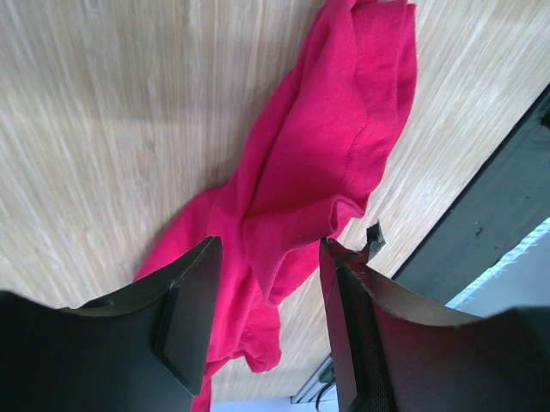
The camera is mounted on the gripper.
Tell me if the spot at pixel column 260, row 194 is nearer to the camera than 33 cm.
yes

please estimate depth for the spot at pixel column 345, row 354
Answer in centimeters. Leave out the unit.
10.0

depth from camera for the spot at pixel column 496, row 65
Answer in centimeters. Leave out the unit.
19.8

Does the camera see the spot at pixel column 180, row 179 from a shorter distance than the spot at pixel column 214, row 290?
no

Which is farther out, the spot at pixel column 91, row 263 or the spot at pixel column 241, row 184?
spot at pixel column 91, row 263

